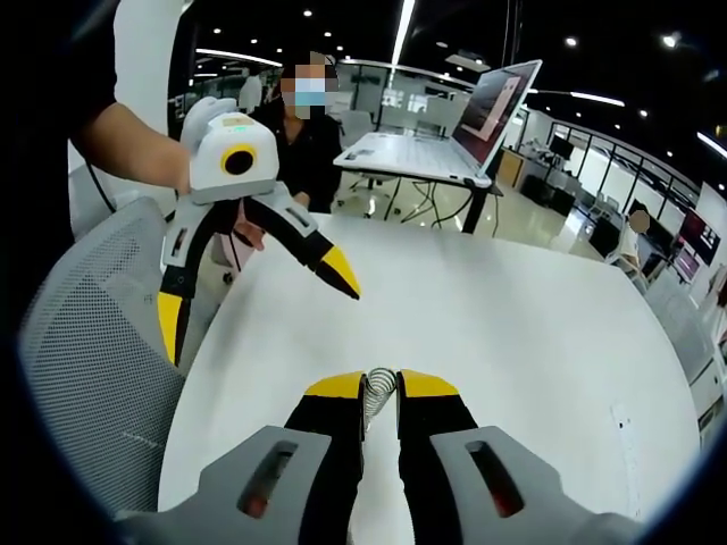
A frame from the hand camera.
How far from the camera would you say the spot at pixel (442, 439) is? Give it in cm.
5.2 cm.
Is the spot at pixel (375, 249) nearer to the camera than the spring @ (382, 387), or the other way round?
The spring @ (382, 387).
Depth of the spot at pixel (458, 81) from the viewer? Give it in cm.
384.3 cm.
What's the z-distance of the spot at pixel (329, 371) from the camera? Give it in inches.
9.1 in.
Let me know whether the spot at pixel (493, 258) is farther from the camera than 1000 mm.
No.
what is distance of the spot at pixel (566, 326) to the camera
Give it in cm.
32.1 cm.
